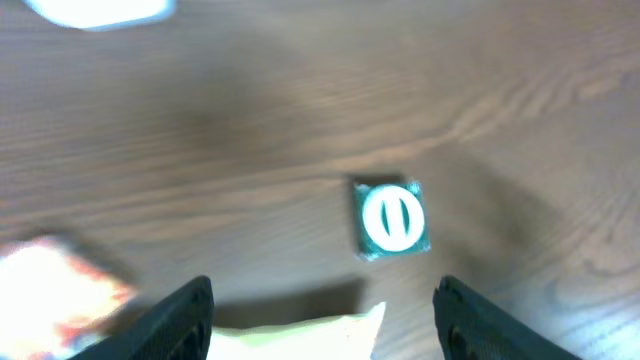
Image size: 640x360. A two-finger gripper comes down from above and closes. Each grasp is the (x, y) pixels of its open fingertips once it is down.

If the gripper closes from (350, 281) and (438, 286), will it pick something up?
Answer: No

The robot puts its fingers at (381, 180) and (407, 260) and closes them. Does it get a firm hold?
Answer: Yes

